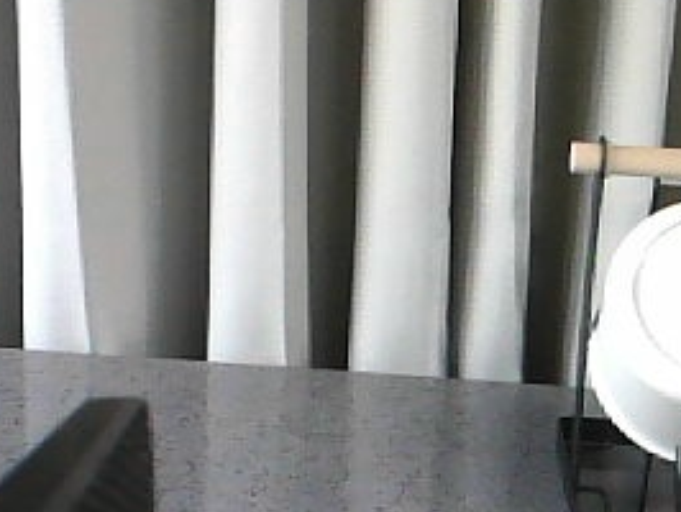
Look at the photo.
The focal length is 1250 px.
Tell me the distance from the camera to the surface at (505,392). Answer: 722 millimeters
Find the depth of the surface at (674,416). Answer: 494 millimeters
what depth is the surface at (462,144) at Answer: 704 millimeters
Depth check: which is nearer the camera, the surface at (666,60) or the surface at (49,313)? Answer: The surface at (666,60)
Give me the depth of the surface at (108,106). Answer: 708 millimeters
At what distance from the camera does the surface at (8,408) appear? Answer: 698 millimeters
